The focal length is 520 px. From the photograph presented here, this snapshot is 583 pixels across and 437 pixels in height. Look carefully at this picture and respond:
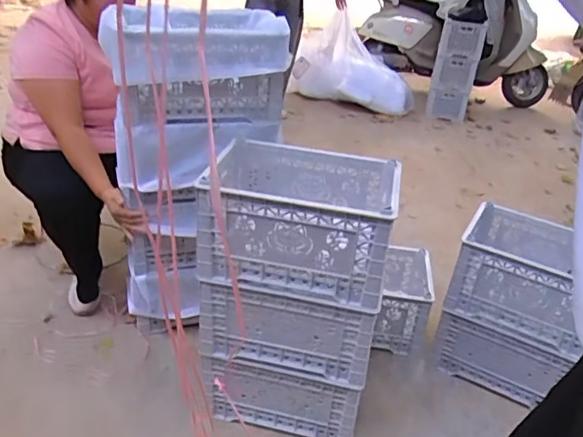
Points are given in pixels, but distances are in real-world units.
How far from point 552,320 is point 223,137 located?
3.209 ft

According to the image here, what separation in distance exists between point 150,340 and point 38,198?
0.538 metres

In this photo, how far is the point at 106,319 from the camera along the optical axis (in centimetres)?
168.7

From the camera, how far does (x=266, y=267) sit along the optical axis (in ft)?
3.689

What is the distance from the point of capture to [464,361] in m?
1.521

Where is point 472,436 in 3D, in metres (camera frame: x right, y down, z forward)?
(0.479, 0.577, 1.368)

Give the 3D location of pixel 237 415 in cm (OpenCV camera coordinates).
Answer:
(-14.0, 51.5, 135.9)

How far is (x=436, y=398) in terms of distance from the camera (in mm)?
1501

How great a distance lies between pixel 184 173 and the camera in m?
1.363

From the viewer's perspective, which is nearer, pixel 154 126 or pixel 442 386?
pixel 154 126

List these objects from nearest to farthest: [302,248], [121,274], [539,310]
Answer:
[302,248], [539,310], [121,274]

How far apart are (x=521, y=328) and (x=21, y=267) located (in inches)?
65.53

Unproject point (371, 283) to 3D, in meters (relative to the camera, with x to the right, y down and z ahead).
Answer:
(0.166, 0.135, 1.081)

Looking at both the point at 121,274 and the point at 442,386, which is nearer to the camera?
the point at 442,386

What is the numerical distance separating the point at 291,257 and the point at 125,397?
0.724 metres

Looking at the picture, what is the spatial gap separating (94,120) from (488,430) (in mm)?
1436

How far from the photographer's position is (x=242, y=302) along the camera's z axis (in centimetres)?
116.8

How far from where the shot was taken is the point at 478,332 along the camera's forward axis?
1461 mm

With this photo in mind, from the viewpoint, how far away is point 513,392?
1458 mm

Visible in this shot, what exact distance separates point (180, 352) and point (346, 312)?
0.671 m

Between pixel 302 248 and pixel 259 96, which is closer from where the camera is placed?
pixel 302 248

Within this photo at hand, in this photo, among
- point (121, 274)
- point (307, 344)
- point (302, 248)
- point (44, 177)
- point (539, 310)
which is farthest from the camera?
point (121, 274)

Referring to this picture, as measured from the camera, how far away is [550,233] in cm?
153.8
